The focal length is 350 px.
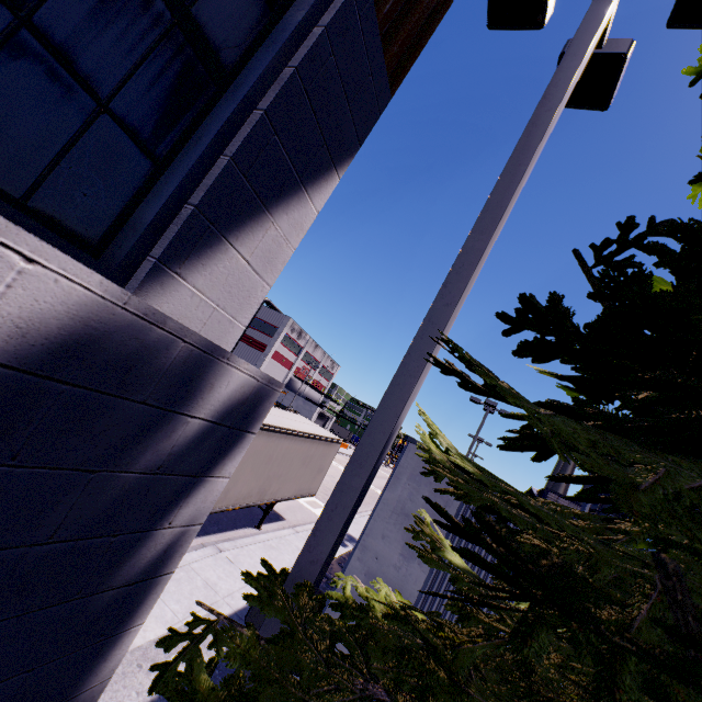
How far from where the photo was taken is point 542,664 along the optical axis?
6.16ft

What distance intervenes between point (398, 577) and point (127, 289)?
183 inches

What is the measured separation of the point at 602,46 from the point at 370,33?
4.17 metres

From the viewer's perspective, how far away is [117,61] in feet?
3.06

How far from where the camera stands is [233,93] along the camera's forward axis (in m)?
1.19

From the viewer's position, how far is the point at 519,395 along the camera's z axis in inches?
50.6

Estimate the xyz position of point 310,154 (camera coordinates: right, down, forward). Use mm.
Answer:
(-166, -817, 1456)

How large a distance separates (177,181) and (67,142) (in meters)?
0.27

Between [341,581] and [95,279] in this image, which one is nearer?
[95,279]

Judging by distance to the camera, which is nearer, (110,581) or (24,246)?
(24,246)

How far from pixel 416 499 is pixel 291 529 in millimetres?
11363

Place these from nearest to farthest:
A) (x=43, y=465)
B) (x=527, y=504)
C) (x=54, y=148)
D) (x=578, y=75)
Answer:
(x=43, y=465) → (x=54, y=148) → (x=527, y=504) → (x=578, y=75)

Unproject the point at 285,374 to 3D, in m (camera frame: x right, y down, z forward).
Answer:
(-11.31, 4.09, 60.81)

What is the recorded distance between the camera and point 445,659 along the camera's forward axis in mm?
1892

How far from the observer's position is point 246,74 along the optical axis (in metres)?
1.21

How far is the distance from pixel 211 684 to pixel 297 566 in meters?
1.06

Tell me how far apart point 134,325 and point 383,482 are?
58235 millimetres

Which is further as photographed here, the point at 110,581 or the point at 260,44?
the point at 260,44

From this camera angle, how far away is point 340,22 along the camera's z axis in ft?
4.35

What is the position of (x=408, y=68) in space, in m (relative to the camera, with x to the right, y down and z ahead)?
(0.30, -1.45, 1.80)

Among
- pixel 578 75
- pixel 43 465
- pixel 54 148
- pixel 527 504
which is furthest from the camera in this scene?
pixel 578 75

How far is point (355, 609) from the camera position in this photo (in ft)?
9.92

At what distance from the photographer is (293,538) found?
44.3 ft
